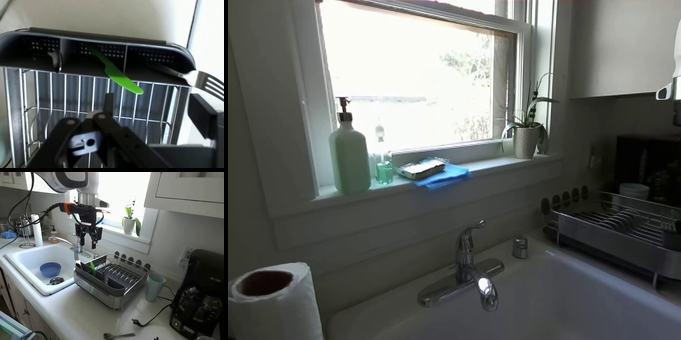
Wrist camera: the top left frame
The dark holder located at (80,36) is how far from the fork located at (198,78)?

Somewhere around 17.5cm.

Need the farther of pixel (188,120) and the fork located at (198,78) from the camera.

Pixel (188,120) is the more distant one.

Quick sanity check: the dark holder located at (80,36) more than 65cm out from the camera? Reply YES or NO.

NO

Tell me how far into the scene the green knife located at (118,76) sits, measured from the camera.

Roughly 27.6cm.

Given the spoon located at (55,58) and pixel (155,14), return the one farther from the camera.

It would be pixel (155,14).

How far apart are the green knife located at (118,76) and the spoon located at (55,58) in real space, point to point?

Around 9.4cm.

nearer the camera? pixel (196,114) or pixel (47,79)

It's pixel (196,114).

